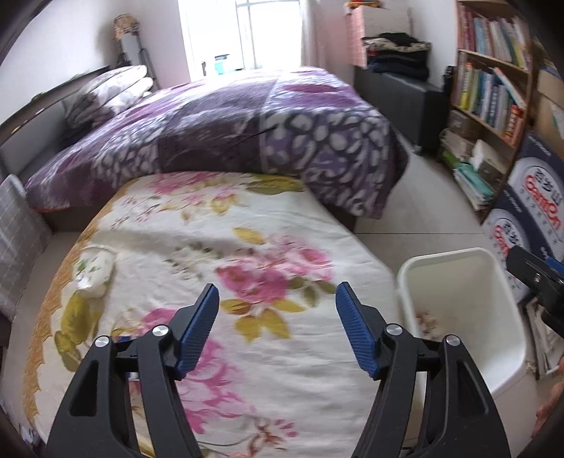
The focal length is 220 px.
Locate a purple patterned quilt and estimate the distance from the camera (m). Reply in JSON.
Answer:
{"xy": [247, 123], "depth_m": 0.414}

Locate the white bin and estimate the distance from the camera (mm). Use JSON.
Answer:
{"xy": [448, 257], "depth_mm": 247}

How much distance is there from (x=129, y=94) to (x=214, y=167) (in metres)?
1.535

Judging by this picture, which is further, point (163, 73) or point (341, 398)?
point (163, 73)

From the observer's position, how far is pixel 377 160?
0.395 meters

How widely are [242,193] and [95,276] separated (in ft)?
0.933

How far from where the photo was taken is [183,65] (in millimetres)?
1741

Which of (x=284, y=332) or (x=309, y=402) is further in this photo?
(x=284, y=332)

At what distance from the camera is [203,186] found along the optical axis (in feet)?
1.295

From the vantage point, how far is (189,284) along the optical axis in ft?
0.849

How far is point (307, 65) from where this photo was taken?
5.508 ft

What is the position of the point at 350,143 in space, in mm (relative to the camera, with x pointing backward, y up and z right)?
(-394, 181, 145)

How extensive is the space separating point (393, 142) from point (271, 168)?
294 mm

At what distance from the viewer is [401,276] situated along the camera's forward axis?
237 millimetres

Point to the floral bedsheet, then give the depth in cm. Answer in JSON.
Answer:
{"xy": [197, 226], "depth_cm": 31.6}

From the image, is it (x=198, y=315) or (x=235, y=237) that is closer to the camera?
(x=198, y=315)

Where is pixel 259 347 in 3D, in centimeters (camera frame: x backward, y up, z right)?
(-20.2, -11.8, -1.8)

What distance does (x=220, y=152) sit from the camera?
434 millimetres

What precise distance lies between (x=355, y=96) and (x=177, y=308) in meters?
0.675

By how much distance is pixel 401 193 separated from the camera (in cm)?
75.3
